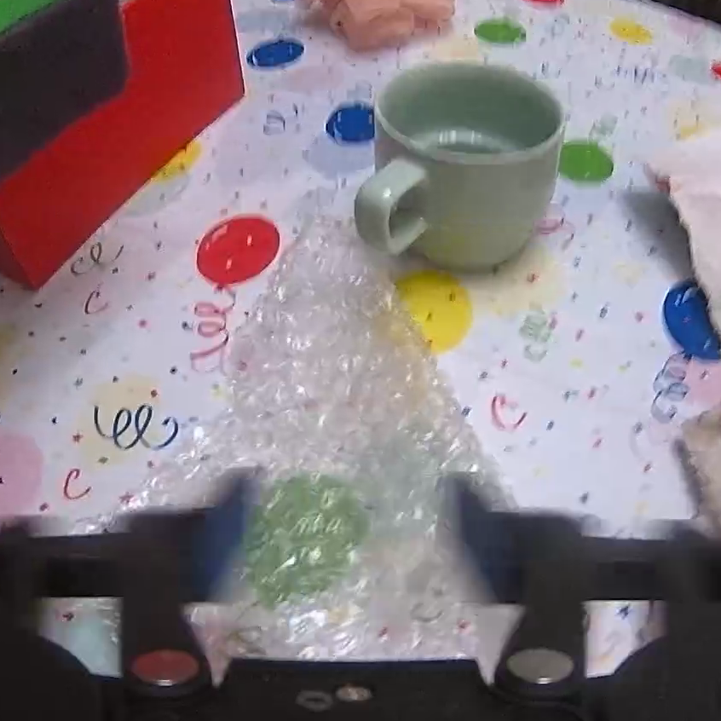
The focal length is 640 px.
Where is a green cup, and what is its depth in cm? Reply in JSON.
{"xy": [470, 138], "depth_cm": 30.8}
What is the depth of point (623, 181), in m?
0.336
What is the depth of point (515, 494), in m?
0.228
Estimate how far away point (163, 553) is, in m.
0.082
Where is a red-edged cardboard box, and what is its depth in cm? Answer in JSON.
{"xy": [49, 207], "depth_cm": 29.4}
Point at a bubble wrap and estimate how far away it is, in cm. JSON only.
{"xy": [348, 418], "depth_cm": 25.2}
